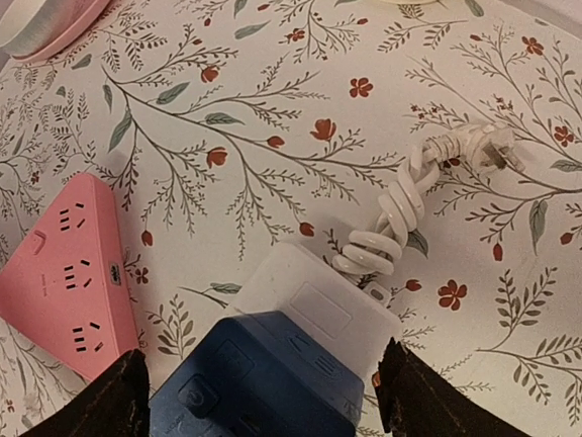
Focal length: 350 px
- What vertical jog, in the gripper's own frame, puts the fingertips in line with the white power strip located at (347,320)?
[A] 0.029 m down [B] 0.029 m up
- A
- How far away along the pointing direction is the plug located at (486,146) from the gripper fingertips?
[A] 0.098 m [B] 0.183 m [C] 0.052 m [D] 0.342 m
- A
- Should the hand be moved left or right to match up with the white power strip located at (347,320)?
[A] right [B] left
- A
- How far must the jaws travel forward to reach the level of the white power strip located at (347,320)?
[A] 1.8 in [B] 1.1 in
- A
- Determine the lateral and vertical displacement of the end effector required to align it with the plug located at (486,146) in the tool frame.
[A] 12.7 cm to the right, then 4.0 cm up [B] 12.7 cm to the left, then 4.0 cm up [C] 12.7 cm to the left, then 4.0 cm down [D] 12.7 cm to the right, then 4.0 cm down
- A
